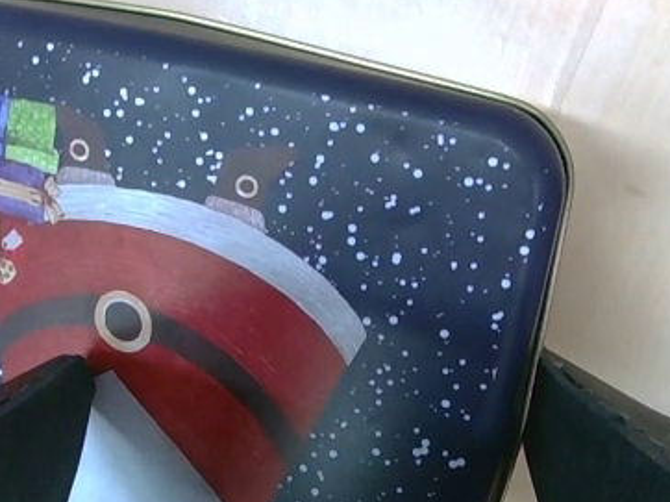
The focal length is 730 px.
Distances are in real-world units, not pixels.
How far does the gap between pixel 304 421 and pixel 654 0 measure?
0.379ft

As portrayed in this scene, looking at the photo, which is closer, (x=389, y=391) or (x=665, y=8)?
(x=389, y=391)

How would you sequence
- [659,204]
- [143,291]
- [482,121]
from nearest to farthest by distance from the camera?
1. [482,121]
2. [143,291]
3. [659,204]

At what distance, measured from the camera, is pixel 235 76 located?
0.130 meters

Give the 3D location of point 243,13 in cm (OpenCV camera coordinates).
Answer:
(-2.4, -6.1, 19.1)

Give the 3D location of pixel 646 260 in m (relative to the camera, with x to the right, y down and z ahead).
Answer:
(0.072, 0.002, 0.168)

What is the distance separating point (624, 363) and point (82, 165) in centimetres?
13.0

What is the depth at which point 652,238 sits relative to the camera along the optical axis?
0.547 ft

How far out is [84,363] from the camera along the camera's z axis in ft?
0.470

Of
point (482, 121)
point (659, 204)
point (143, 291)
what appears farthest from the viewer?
point (659, 204)

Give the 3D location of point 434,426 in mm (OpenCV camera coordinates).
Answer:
(17, 30, 125)

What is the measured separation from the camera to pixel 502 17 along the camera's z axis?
0.556 feet

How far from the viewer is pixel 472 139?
0.117 meters

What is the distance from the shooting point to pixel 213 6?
7.61 inches

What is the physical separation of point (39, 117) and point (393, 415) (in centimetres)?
8.9

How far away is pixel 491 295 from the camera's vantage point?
0.118 m

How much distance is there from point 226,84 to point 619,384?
0.382ft

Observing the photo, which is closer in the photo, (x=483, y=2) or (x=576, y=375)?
(x=576, y=375)

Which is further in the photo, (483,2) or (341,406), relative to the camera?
(483,2)

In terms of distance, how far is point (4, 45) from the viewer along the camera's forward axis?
144mm

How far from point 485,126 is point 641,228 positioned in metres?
0.070

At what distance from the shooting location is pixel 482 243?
11.7 centimetres
